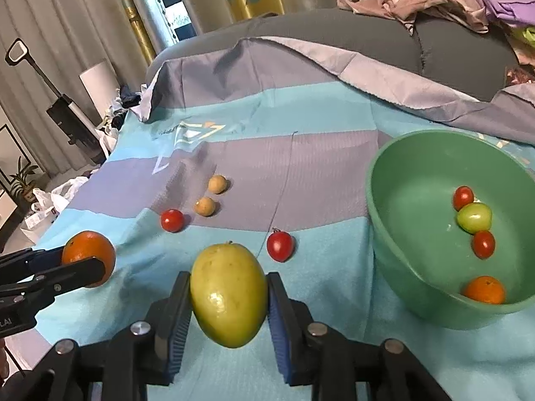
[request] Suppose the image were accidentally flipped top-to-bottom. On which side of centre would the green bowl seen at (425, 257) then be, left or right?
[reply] Right.
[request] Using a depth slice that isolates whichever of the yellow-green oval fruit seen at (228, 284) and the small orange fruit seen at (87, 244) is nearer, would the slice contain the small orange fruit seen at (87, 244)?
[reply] No.
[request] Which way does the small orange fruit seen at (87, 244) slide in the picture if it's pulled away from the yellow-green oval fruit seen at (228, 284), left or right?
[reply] Left.
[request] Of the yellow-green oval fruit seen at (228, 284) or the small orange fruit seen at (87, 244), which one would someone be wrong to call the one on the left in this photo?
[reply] The yellow-green oval fruit.
